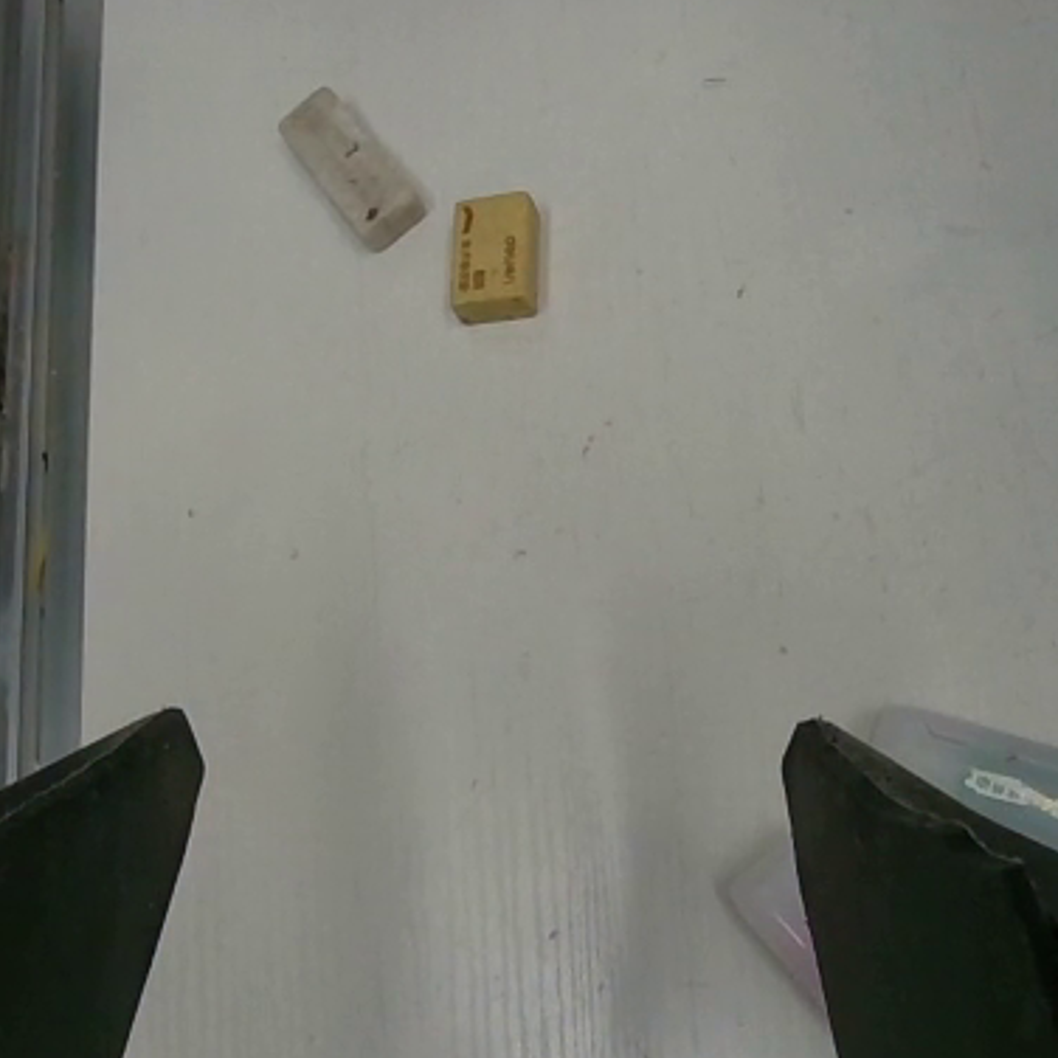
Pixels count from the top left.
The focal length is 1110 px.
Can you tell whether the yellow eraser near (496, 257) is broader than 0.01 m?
yes
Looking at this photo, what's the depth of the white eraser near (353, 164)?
0.325 m
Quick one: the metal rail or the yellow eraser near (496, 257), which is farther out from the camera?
the metal rail
